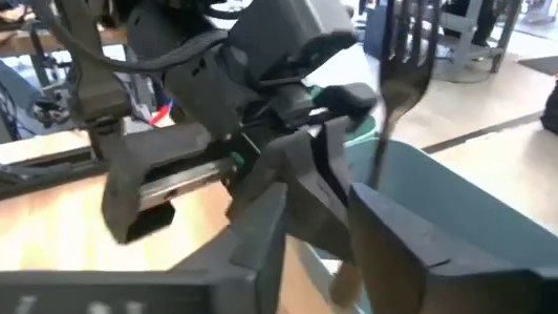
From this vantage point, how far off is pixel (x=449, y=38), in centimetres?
roughly 310.0 cm
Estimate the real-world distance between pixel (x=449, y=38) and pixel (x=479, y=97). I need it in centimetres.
roughly 72.9 cm
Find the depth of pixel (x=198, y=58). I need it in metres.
roughly 0.190 m
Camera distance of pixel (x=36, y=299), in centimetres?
roughly 3.4 cm
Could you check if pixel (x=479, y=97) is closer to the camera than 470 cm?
yep
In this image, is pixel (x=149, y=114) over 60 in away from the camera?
nope
